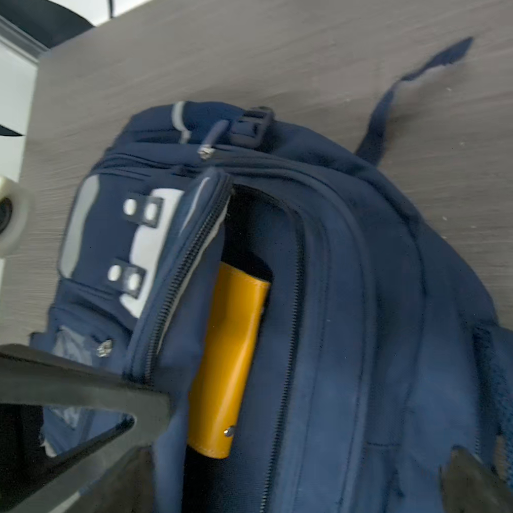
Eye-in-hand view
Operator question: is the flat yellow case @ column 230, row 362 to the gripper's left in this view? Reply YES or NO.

YES

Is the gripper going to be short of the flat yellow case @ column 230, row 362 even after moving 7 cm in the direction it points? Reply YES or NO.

YES

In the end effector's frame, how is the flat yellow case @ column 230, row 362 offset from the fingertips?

left 4.0 cm; down 4.5 cm; forward 8.9 cm

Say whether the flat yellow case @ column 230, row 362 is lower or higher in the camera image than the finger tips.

higher

